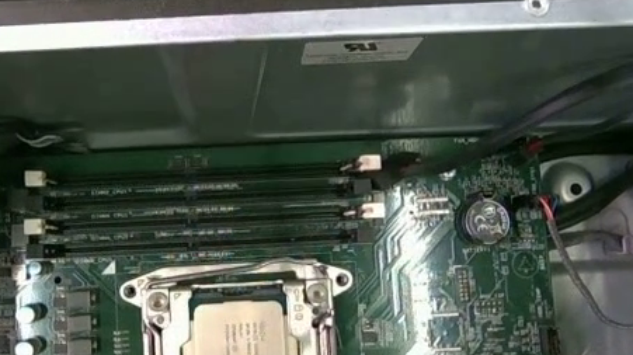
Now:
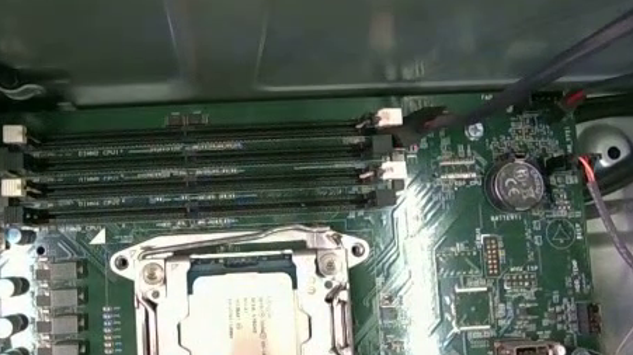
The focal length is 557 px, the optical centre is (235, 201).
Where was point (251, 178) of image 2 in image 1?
[246, 216]
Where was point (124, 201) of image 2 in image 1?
[132, 236]
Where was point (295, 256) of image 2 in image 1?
[285, 285]
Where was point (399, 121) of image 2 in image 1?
[378, 166]
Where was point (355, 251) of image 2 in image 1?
[340, 281]
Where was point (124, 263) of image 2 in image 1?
[132, 291]
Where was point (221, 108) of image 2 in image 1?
[219, 152]
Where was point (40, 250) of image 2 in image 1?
[57, 280]
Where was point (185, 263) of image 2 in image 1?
[187, 292]
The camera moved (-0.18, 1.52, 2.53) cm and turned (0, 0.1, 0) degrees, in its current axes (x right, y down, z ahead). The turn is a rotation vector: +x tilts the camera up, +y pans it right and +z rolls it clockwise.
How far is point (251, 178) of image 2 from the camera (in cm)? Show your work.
In image 1: (246, 216)
Lens distortion: small
Corrected for the turn = (246, 216) rotated by (0, -0.1, 0) degrees = (245, 216)
Parallax in y = 216 − 178 = 38 px
Pixels from centre = 216 − 201 = 15 px
Depth = (focal length × move down − pixels from centre × move ahead) ÷ parallax = (557 × 1.52 − 15 × 2.53) ÷ 38 = (846.64 − 37.95) ÷ 38 = 808.69 ÷ 38 = 21.3 cm
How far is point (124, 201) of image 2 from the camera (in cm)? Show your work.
In image 1: (132, 236)
Lens distortion: small
Corrected for the turn = (132, 236) rotated by (0, -0.1, 0) degrees = (131, 236)
Parallax in y = 236 − 201 = 35 px
Pixels from centre = 236 − 201 = 35 px
Depth = (focal length × move down − pixels from centre × move ahead) ÷ parallax = (557 × 1.52 − 35 × 2.53) ÷ 35 = (846.64 − 88.55) ÷ 35 = 758.09 ÷ 35 = 21.7 cm
